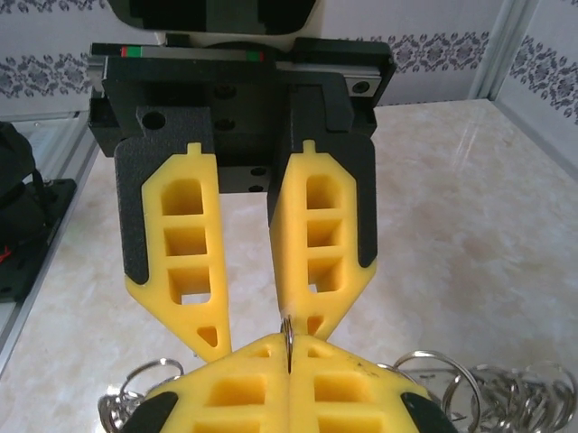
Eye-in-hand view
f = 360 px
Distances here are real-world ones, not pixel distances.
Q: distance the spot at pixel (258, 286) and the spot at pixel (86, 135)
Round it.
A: 17 in
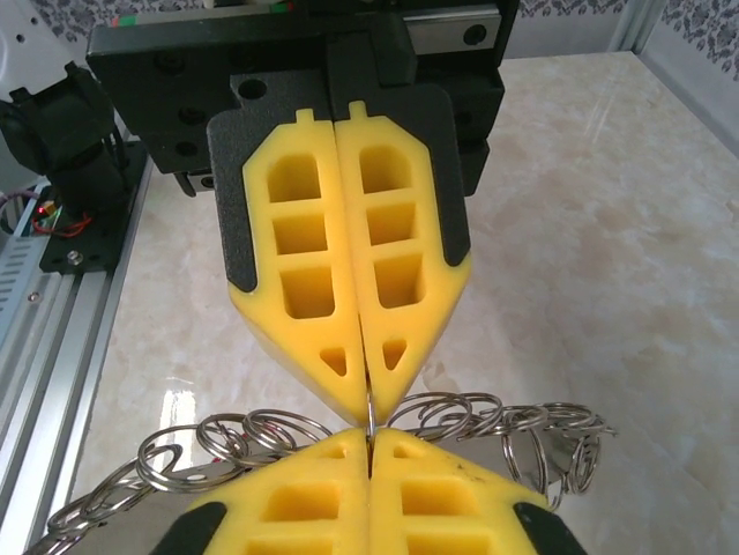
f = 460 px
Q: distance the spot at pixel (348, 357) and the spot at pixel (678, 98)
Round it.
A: 30 in
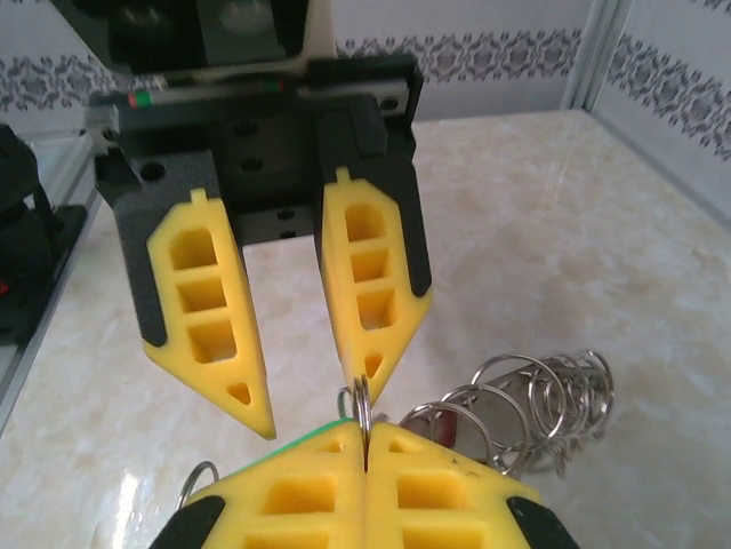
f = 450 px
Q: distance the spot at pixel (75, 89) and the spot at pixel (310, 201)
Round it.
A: 26 in
